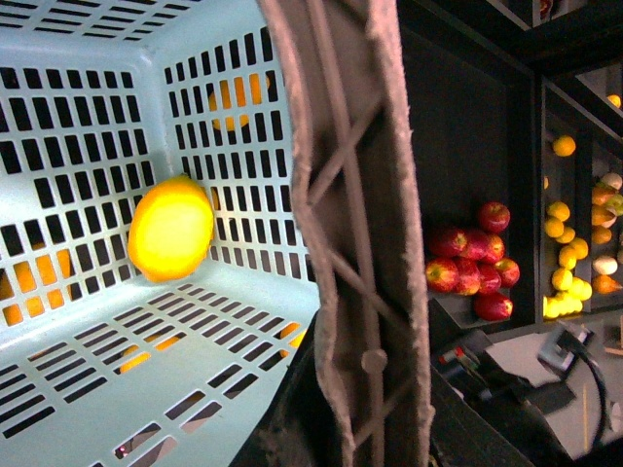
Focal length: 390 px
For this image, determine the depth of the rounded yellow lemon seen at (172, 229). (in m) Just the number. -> 0.283
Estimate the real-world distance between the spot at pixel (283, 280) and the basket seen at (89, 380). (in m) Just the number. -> 0.145
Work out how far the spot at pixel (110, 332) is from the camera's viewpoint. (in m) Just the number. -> 0.281
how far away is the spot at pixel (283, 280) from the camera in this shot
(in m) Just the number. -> 0.306
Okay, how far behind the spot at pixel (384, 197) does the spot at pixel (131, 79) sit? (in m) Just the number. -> 0.227
